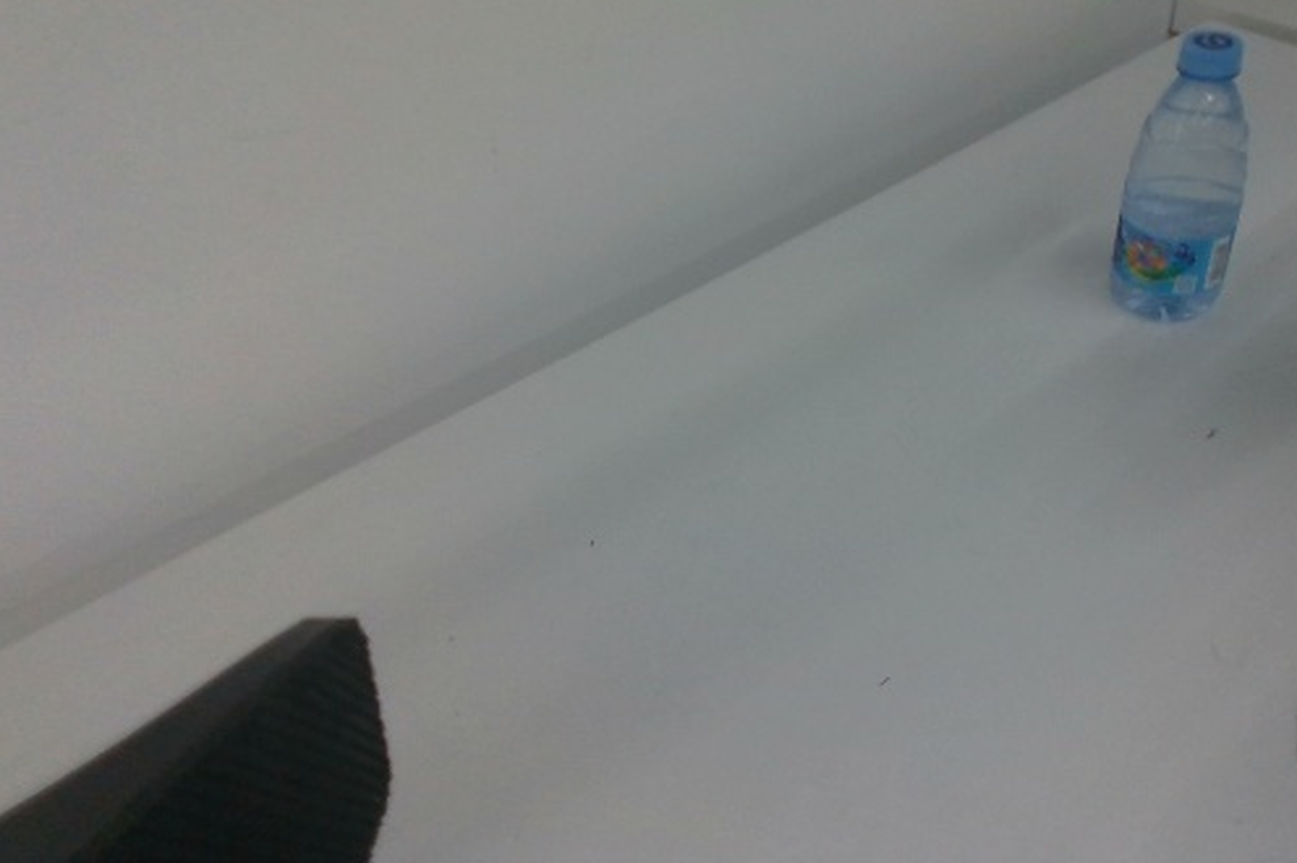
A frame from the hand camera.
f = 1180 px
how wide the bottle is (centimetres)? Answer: about 6.2 cm
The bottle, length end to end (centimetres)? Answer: about 15.7 cm
